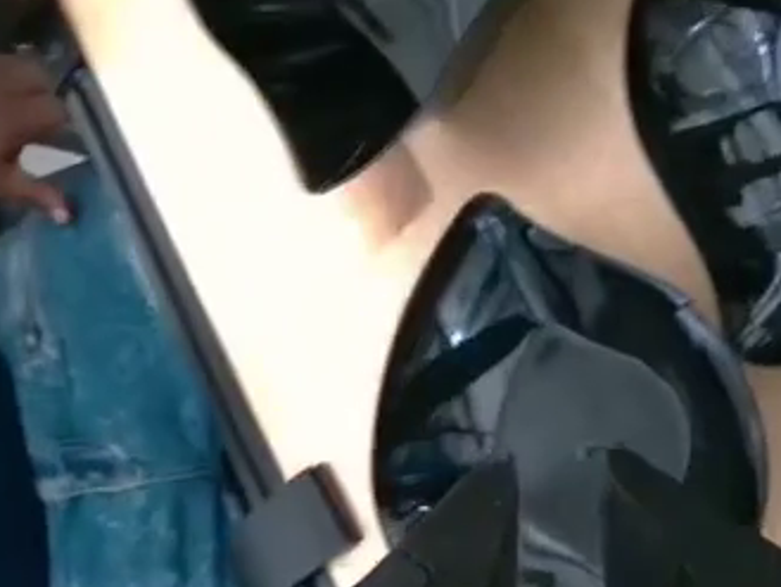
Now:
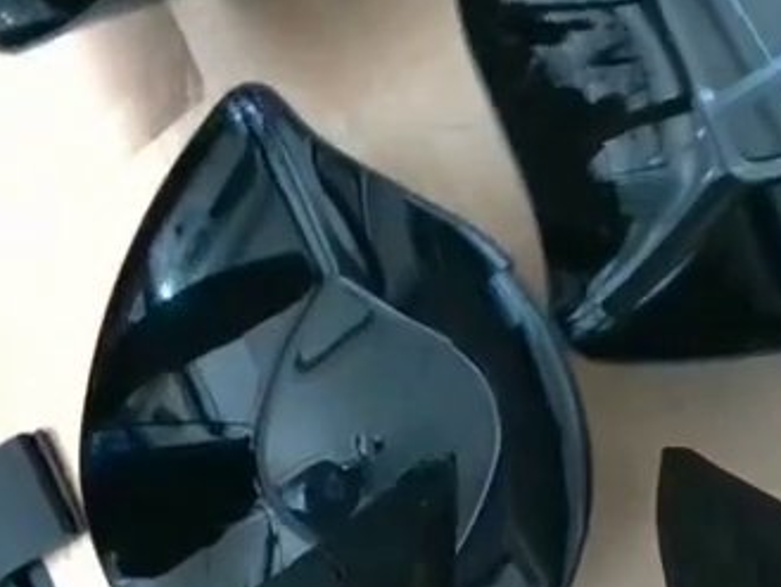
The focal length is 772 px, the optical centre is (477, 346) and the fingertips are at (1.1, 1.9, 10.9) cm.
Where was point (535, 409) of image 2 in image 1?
[718, 409]
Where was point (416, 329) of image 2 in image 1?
[615, 357]
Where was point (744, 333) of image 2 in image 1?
out of view
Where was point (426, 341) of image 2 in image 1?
[623, 365]
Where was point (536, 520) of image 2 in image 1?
[721, 495]
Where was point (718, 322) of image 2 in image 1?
out of view
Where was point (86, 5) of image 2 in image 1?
[371, 156]
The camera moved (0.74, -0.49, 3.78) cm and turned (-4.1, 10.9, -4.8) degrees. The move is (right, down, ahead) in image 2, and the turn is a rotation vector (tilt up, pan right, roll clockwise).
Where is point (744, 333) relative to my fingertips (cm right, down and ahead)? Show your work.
Same point in image 1: out of view, so can't triangulate
Depth ≈ 9.2 cm
Right of the camera = (x - centre x) * depth / focal length = (744 - 477) * 9.2 / 772 = 3.2 cm
Down from the camera = (y - centre y) * depth / focal length = (333 - 346) * 9.2 / 772 = -0.2 cm
Offset = (right, down, depth) - fingertips = (3.2, -0.2, 9.2) - (1.1, 1.9, 10.9) = (2.1, -2.1, -1.7) cm
Between the fingers? no
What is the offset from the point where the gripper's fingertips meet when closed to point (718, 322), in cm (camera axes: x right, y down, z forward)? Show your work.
Same point in image 1: out of view, so can't triangulate
Depth ≈ 9.3 cm
Right of the camera = (x - centre x) * depth / focal length = (718 - 477) * 9.3 / 772 = 2.9 cm
Down from the camera = (y - centre y) * depth / focal length = (322 - 346) * 9.3 / 772 = -0.3 cm
Offset = (right, down, depth) - fingertips = (2.9, -0.3, 9.3) - (1.1, 1.9, 10.9) = (1.8, -2.2, -1.6) cm
Between the fingers? no
